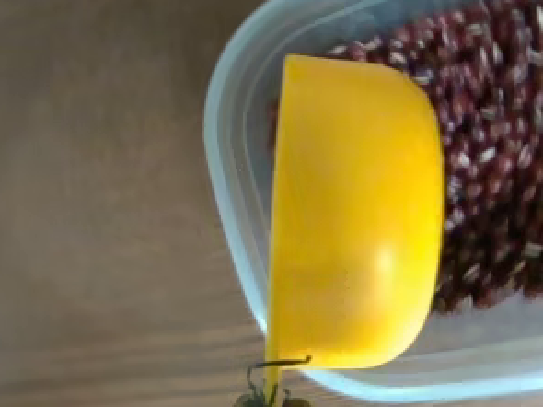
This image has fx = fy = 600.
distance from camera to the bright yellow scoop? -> 0.117 metres or so.
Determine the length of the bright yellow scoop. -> close to 0.064 metres
